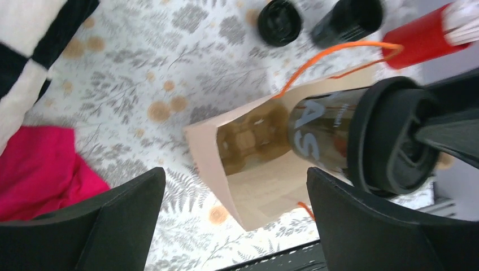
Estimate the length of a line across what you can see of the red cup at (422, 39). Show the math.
True size ≈ 10.2 cm
Edges: (413, 20), (431, 59)
Size in the image = √((431 - 413)² + (59 - 20)²) = 43 px
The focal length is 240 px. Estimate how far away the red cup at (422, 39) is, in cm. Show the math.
Depth = focal length · true size / size in the image = 240 · 10.2 / 43 = 56.9 cm
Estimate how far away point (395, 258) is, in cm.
6.6
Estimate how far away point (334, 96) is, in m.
0.20
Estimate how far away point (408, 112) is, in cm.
14.0
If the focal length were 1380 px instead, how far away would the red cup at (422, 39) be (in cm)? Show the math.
Depth = focal length · true size / size in the image = 1380 · 10.2 / 43 = 327.3 cm
